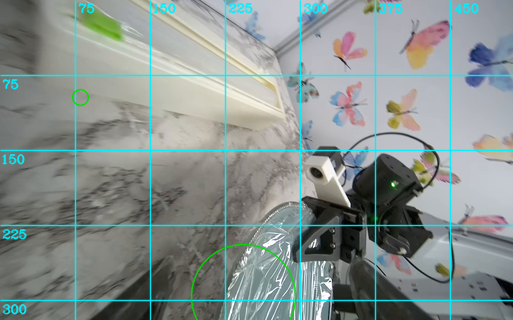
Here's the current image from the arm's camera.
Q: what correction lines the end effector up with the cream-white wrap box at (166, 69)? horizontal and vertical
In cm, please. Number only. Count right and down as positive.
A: [-8.8, -8.6]
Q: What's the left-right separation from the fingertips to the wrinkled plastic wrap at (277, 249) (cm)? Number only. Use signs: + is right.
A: +1.8
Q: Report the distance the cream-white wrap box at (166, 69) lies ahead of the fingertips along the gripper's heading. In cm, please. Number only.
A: 13.0
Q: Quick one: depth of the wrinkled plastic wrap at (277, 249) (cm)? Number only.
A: 17.4
